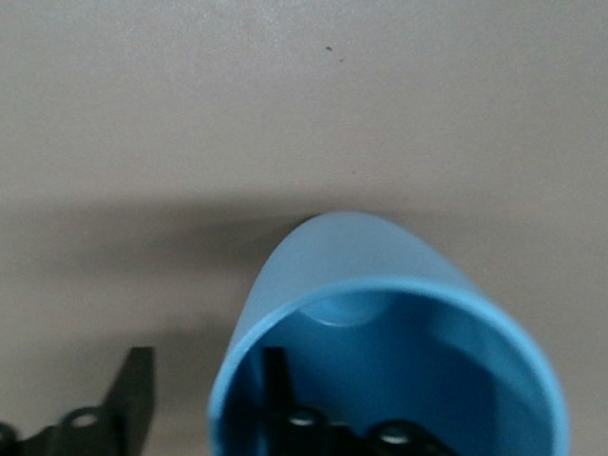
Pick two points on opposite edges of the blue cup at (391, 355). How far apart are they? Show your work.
True size ≈ 7.6 cm
Edge pixels: (226, 355), (544, 355)
Apparent size = 544 - 226 = 318 px
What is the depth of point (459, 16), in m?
0.192
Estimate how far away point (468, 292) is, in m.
0.128
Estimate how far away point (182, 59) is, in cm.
19.5
